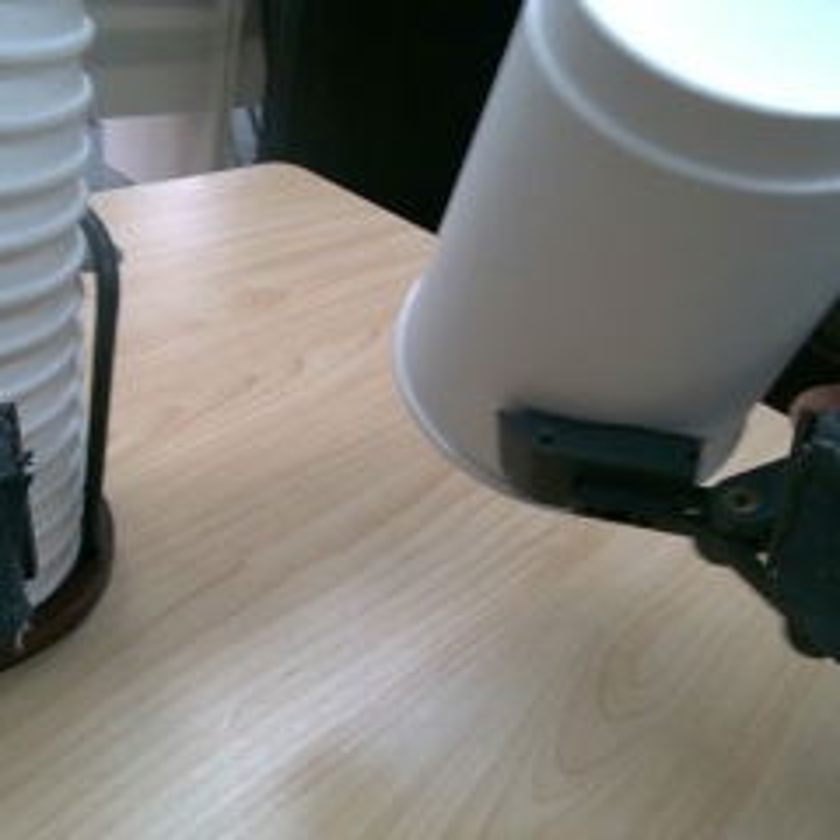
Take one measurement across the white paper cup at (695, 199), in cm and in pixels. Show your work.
Physical size ≈ 7.2 cm
Opposite edges: (506, 62), (831, 299)
Apparent size = √((831 − 506)² + (299 − 62)²) = 402 px
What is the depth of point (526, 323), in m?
0.150
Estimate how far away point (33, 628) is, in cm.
24.3
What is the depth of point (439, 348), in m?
0.175
